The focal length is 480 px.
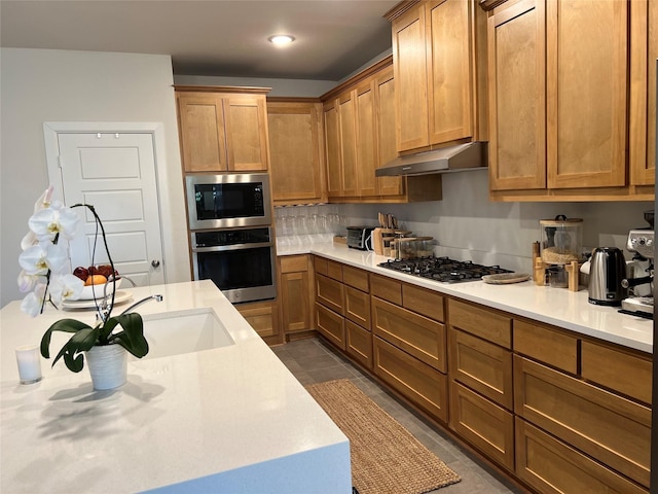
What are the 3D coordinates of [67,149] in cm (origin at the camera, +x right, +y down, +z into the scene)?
(-209, -77, 380)

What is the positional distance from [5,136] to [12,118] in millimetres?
145

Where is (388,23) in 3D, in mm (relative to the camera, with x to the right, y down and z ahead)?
(425, -1608, 3428)

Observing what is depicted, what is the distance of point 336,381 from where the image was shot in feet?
11.8

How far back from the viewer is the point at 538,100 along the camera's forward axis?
217 cm

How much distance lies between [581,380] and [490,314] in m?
0.50

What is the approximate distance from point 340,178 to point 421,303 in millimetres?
2107

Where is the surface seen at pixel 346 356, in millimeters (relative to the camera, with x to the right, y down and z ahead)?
(152, 928, 4039)

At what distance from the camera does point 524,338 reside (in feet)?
6.54

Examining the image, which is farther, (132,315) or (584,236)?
(584,236)

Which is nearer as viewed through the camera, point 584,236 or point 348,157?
point 584,236

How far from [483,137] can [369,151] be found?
1500 millimetres

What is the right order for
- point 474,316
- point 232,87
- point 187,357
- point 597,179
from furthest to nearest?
1. point 232,87
2. point 474,316
3. point 597,179
4. point 187,357

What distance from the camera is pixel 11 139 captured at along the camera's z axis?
3.68 meters

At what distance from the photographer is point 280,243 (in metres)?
5.09

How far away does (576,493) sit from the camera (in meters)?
1.82

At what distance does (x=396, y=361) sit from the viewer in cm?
313

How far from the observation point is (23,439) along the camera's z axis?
1012 mm

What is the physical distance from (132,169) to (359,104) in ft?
6.52

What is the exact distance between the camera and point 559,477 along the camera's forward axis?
1887 mm

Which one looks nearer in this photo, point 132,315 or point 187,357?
point 132,315

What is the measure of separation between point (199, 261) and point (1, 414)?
3123mm

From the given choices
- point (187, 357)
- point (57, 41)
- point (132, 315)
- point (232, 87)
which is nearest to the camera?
point (132, 315)
